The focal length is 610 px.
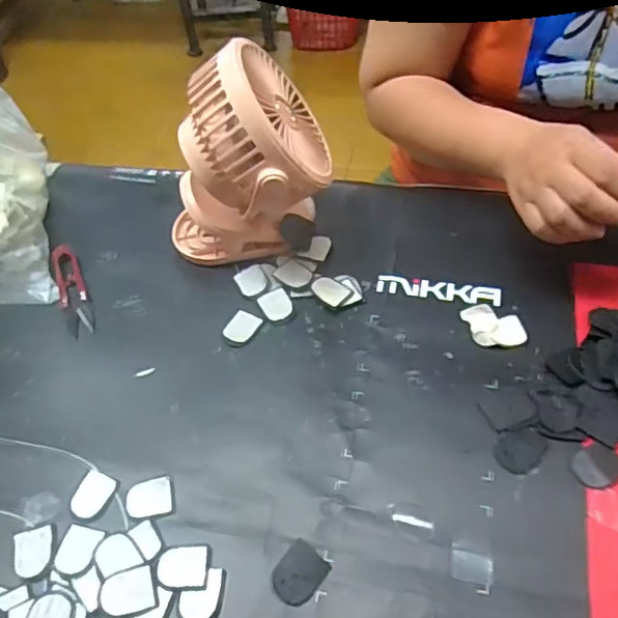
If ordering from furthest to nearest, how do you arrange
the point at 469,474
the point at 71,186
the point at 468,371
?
the point at 71,186
the point at 468,371
the point at 469,474

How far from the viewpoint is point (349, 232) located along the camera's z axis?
1.759 feet

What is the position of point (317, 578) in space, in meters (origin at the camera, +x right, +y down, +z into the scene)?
(0.005, 0.165, 0.373)

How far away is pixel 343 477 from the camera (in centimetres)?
40.7

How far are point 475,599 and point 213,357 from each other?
9.70 inches

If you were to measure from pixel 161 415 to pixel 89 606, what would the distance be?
0.432 ft

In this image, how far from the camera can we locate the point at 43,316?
0.51 metres

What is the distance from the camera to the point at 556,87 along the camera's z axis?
547mm

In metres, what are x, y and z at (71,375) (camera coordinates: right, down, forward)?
(-0.185, 0.052, 0.473)

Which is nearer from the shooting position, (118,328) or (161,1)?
(118,328)

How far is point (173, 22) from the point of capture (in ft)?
6.81

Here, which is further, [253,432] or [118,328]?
[118,328]

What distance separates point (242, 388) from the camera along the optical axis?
455mm

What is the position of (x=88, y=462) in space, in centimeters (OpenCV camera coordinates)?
(-15.4, 10.8, 42.6)

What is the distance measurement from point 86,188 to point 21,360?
0.20m

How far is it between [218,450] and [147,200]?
275mm

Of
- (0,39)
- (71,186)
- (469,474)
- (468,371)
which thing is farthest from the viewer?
(0,39)

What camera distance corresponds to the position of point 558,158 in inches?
17.10

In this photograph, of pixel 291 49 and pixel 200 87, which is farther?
pixel 291 49

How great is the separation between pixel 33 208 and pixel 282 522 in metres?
0.34

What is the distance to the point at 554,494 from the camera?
392 millimetres

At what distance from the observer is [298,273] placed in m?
0.51

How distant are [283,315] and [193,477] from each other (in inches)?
5.69
